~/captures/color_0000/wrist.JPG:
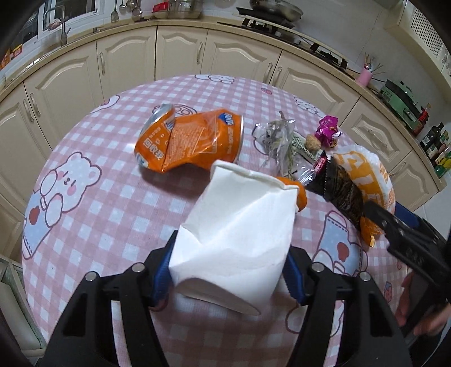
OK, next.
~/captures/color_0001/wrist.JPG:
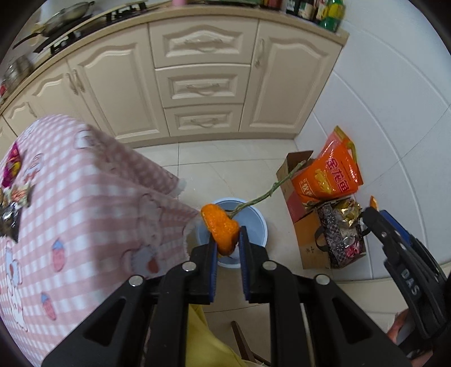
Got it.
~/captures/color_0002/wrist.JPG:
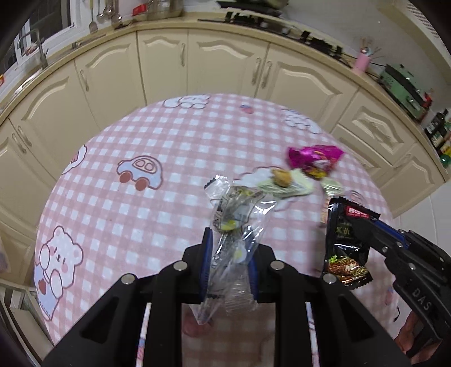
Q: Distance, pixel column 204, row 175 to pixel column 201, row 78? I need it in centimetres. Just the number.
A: 80.7
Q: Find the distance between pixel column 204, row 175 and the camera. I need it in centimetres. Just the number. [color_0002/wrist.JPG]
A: 19.4
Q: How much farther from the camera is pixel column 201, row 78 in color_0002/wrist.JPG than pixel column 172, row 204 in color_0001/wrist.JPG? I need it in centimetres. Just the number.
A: 50.6
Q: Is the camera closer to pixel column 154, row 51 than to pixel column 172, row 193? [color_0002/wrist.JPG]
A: no
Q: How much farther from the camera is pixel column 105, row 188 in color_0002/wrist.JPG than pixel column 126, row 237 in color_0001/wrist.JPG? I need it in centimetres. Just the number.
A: 2.4
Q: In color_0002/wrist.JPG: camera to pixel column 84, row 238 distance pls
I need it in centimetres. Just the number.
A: 13.7
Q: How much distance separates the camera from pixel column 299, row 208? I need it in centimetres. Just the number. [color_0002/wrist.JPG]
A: 18.8
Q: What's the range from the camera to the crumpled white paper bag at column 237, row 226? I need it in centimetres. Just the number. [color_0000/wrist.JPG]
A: 9.4
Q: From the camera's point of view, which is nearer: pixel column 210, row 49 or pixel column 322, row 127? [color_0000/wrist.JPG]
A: pixel column 322, row 127
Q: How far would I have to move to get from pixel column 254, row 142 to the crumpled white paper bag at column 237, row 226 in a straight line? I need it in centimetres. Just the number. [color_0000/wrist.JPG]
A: 13.1
